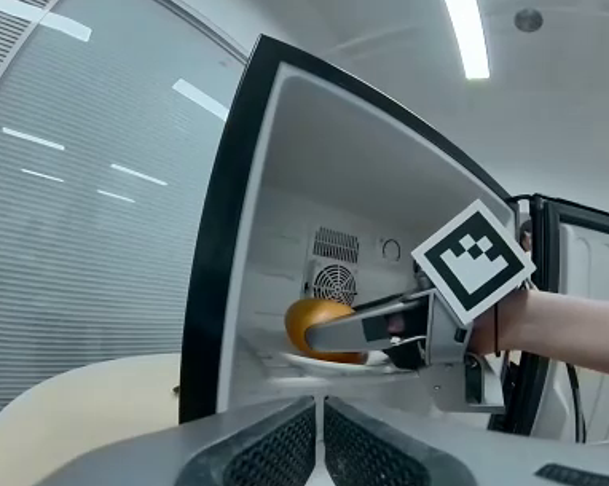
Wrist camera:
- So how far away from us is the fruit seen at 302,319 in this picture? I need it in millimeters. A rough figure will do. Number only.
= 217
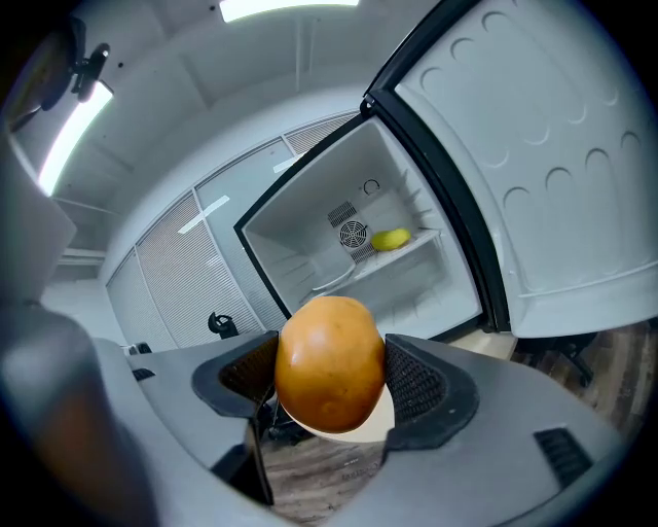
- So how far away from us is the orange seen at 329,363 in this picture? I need it in millimeters. A rough figure will do. Number only.
= 62
